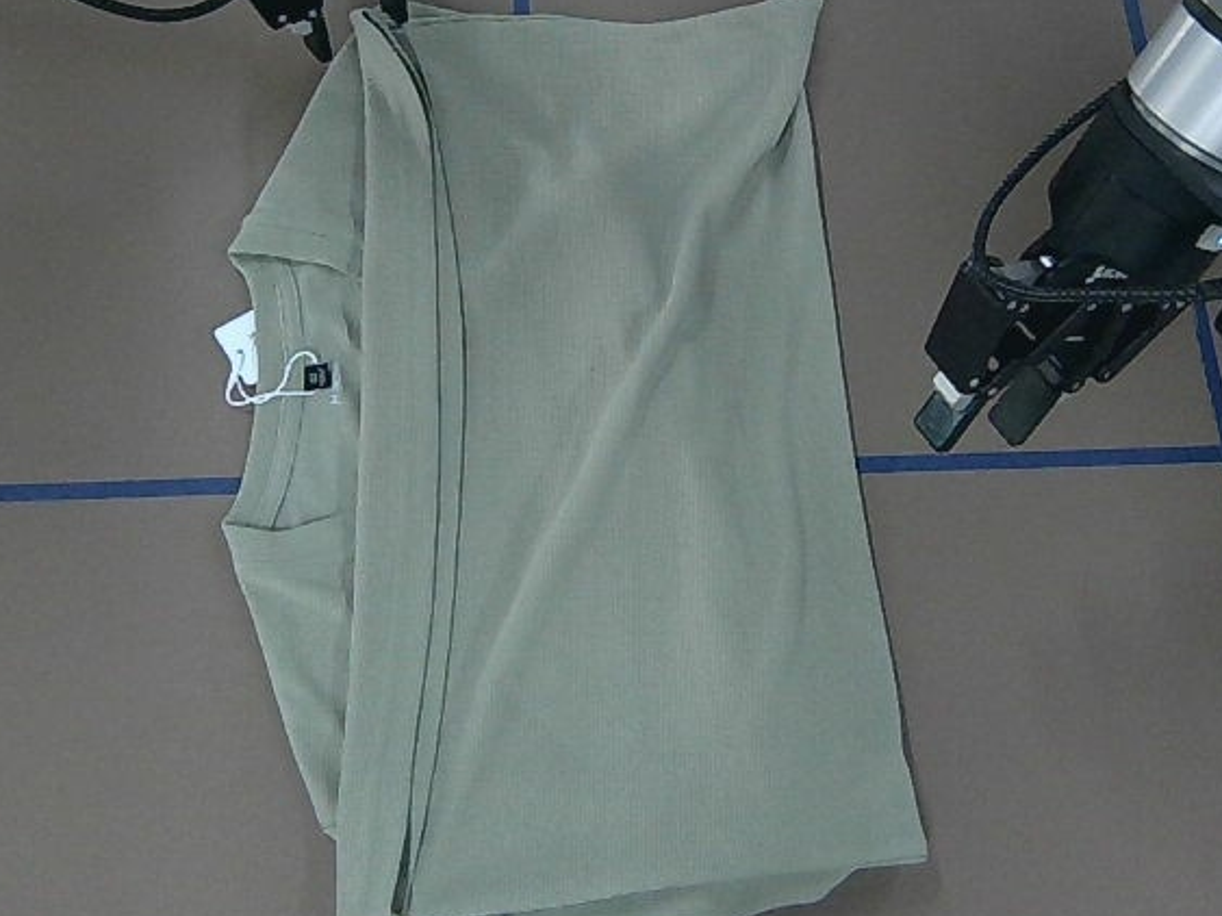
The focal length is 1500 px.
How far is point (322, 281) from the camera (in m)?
0.877
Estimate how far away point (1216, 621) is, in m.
0.817
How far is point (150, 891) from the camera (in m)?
0.739
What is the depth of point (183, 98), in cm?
92.4
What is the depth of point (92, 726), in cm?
77.2
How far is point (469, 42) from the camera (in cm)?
92.8
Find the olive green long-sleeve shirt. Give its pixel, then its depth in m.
(552, 526), 0.808 m
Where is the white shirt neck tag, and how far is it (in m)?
(237, 341), 0.854 m
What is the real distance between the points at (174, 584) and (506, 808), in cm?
21.4
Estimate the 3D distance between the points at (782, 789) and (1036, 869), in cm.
14.0
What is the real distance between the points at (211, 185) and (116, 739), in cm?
31.9
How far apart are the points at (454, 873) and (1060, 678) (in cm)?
33.4
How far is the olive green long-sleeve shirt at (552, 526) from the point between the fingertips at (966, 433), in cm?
23.2
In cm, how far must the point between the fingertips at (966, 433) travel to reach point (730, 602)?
16.9
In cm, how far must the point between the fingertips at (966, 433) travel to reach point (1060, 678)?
18.3
